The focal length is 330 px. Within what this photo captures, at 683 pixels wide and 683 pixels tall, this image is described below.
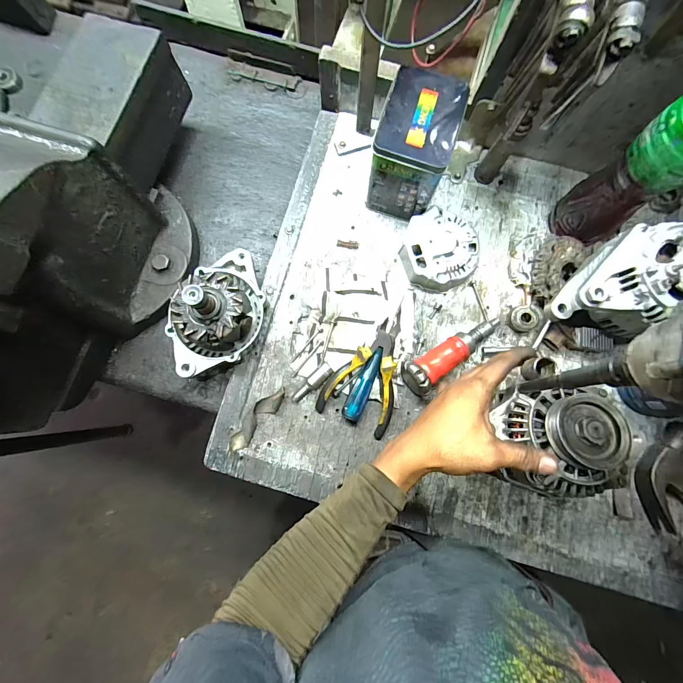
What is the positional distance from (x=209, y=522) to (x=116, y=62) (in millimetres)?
1323

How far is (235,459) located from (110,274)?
28.8 centimetres

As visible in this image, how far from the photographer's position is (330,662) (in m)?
0.267

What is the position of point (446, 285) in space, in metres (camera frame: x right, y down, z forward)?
(0.149, -0.079, 0.474)

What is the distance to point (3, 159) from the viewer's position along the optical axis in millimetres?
293

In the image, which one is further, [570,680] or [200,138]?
[200,138]

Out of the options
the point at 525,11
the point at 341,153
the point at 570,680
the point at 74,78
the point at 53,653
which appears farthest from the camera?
the point at 53,653

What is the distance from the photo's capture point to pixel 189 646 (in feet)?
0.868

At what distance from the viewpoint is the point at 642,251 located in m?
0.367

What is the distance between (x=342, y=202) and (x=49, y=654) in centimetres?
178.2

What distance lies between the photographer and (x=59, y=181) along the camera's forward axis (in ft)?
1.041

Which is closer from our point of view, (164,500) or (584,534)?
(584,534)

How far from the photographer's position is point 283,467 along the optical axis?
1.463ft

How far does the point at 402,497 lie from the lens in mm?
315

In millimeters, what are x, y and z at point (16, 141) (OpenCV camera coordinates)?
(-324, -199, 333)

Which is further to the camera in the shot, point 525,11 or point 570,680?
point 525,11

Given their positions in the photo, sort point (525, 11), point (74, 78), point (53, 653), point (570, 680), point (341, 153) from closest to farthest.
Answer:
point (570, 680), point (525, 11), point (74, 78), point (341, 153), point (53, 653)

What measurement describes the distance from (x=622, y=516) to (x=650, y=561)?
2.61 inches

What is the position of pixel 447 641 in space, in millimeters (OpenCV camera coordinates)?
(80, 226, 251)

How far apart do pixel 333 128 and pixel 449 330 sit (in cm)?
37.8

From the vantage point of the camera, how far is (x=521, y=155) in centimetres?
53.5

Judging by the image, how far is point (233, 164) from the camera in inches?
22.17

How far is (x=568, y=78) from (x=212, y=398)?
0.571 metres
